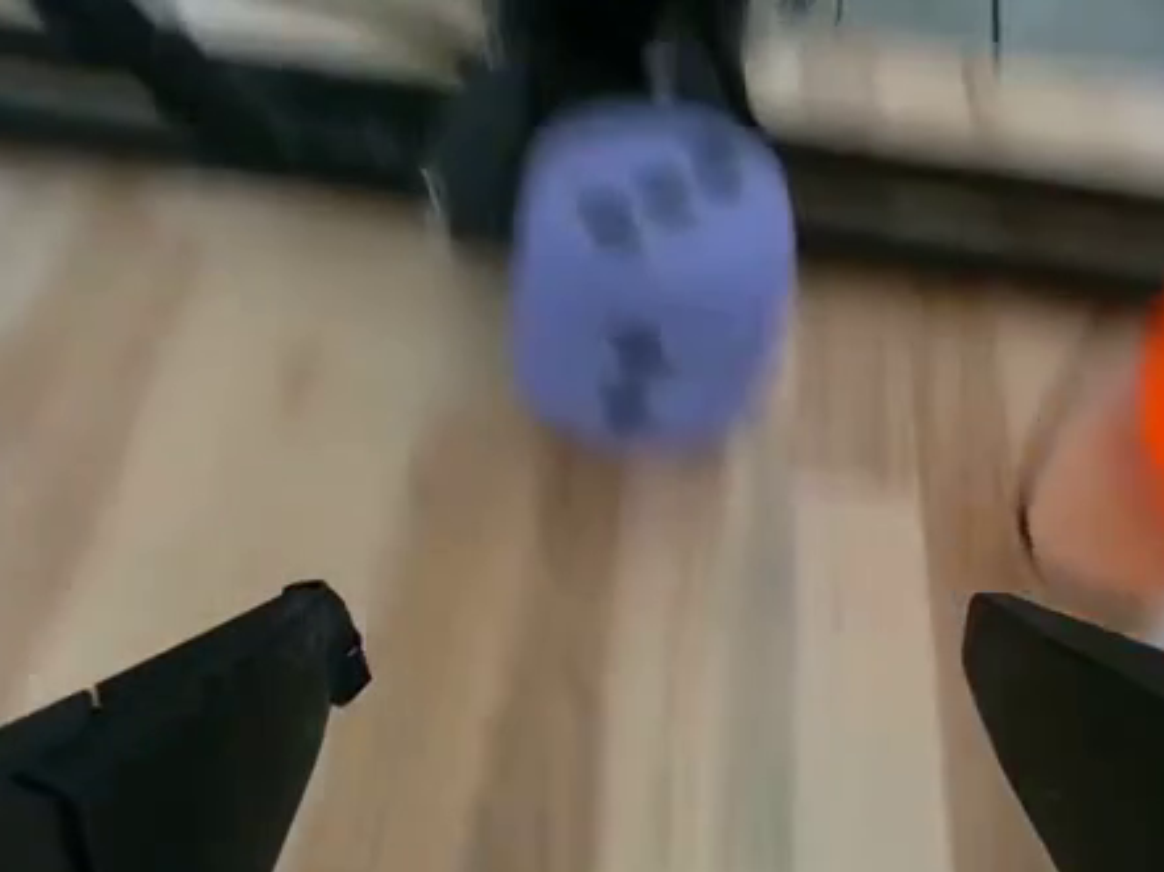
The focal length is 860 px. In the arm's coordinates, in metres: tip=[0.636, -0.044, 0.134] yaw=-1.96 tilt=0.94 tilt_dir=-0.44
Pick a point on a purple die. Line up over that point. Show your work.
Purple die: at (651, 270)
Spot straight below the gripper: (578, 841)
Error right in the picture: about 0.015 m
Error up in the picture: about 0.137 m
Picture right, in the arm's axes = (cos(yaw), sin(yaw)) = (cos(-1.96), sin(-1.96)) = (-0.379, -0.925)
Picture up, in the arm's axes = (-sin(yaw), cos(yaw)) = (0.925, -0.379)
Move = error right * picture right + error up * picture up = 0.015 * (-0.379, -0.925) + 0.137 * (0.925, -0.379) = (0.121, -0.066) m
New position = tip + move = (0.636, -0.044) + (0.121, -0.066) = (0.757, -0.110) m
Length of the move = sqrt(0.121^2 + (-0.066)^2) = 0.138 m
Lined up before the move (within 0.02 m)? 0.138 >= 0.02, so no
